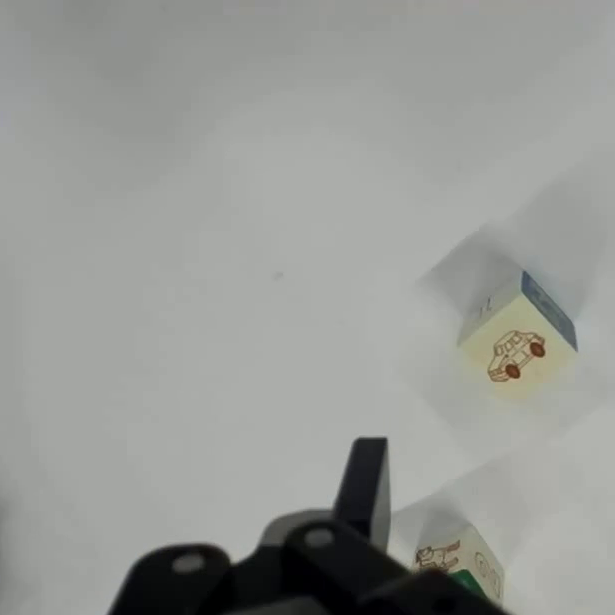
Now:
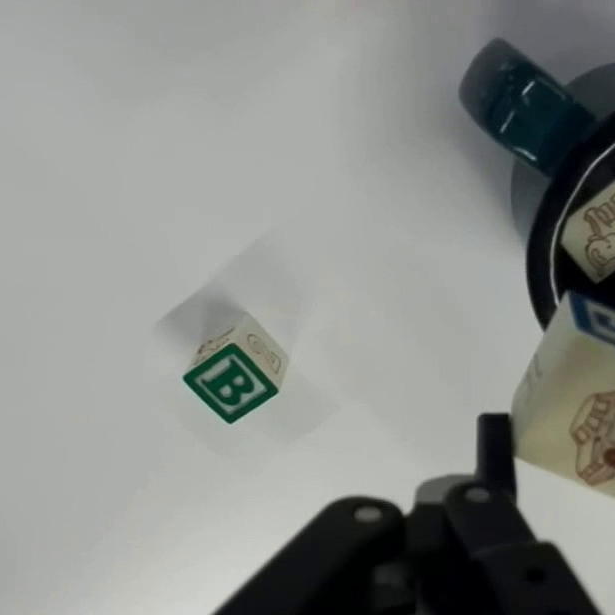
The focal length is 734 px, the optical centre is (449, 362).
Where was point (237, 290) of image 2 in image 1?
[463, 500]
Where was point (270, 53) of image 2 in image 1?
[552, 288]
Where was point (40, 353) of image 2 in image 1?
[251, 532]
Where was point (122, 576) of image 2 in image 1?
out of view
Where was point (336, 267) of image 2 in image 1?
[571, 491]
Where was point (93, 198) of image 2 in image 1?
[340, 399]
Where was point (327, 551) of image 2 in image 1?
on the gripper
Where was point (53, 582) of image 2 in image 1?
out of view
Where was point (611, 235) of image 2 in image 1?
out of view
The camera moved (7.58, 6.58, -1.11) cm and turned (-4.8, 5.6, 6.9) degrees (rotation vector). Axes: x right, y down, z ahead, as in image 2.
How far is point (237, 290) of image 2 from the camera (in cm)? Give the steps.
In image 1: (463, 500)
Lens distortion: small
Without the rotation = (463, 500) rotated by (4.8, -5.6, -6.9) degrees = (404, 439)
Disparity in x = 404 - 237 = 167 px
Pixels from centre = 404 - 449 = -45 px
Depth = (focal length * move right - pixels from centre * move ahead) / disparity = (734 * 7.58 - (-45) * (-1.11)) / 167 = (5563.72 - 49.95) / 167 = 5513.77 / 167 = 33.0 cm
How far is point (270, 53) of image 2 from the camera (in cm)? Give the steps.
In image 1: (552, 288)
Lens distortion: small
Without the rotation = (552, 288) rotated by (4.8, -5.6, -6.9) degrees = (467, 219)
Disparity in x = 467 - 270 = 197 px
Pixels from centre = 467 - 449 = 18 px
Depth = (focal length * move right - pixels from centre * move ahead) / disparity = (734 * 7.58 - 18 * (-1.11)) / 197 = (5563.72 - (-19.98)) / 197 = 5583.7 / 197 = 28.3 cm
